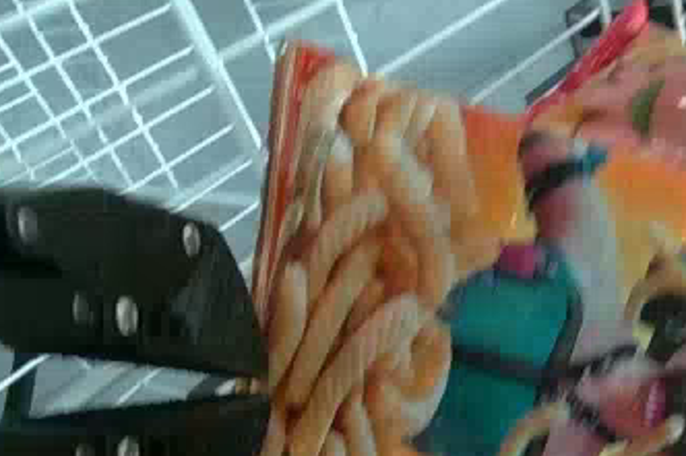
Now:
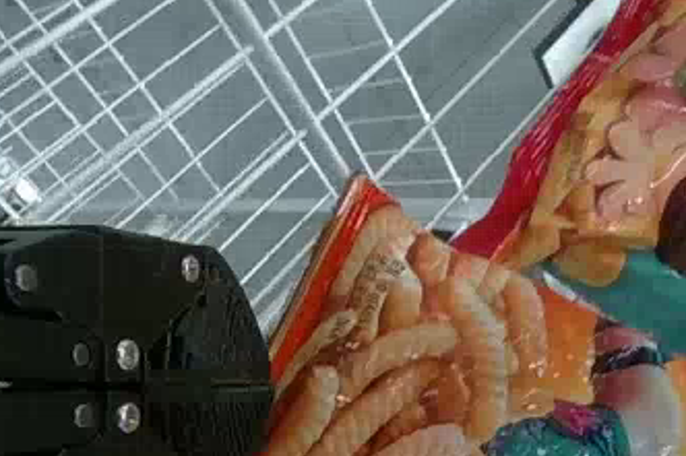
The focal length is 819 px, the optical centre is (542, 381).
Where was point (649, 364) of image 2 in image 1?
moved
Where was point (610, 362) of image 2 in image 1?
moved
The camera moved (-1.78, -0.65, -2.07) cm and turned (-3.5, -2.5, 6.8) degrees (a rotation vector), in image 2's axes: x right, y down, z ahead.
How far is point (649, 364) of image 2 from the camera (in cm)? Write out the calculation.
In image 1: it moved, so can't triangulate
Estimated depth ≈ 18.7 cm
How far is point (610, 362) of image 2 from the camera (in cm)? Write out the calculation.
In image 1: it moved, so can't triangulate
Estimated depth ≈ 18.6 cm
